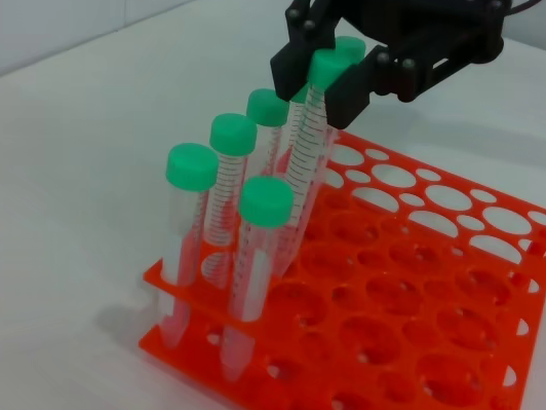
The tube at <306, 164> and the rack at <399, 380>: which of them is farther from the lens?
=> the tube
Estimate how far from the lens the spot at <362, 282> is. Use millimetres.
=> 310 mm
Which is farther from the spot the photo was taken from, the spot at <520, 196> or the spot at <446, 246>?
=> the spot at <520, 196>
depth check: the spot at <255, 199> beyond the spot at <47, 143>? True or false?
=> false
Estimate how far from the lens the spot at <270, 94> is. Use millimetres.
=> 315 mm
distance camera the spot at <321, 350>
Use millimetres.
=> 262 mm
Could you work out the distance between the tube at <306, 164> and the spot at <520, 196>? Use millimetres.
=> 277 mm
